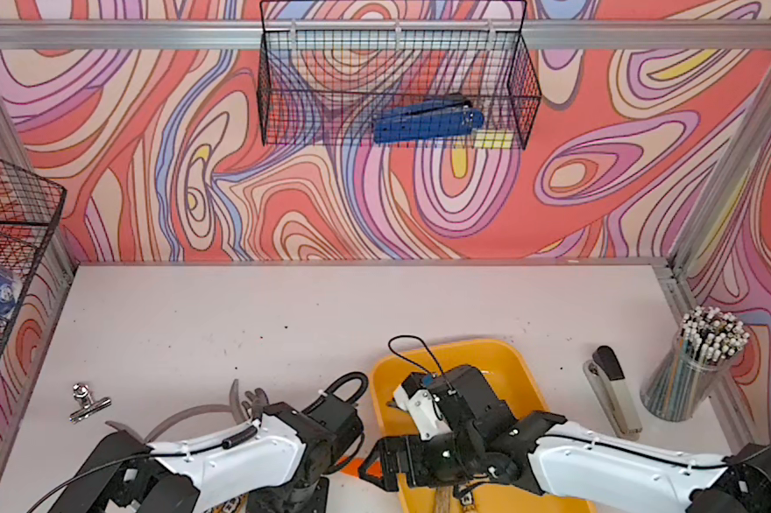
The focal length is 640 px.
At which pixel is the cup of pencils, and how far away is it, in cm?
(708, 339), 88.3 cm
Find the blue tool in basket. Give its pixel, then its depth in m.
(459, 115), 0.881 m
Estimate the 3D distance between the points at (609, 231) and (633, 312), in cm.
16.4
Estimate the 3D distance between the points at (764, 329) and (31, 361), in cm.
123.2
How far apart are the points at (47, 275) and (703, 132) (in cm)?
118.6
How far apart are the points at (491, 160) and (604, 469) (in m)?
0.681
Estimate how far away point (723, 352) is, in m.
0.880
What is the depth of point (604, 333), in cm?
113.1
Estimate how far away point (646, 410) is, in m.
1.022
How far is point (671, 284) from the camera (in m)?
1.229
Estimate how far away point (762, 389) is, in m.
1.033
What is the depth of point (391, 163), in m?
1.110
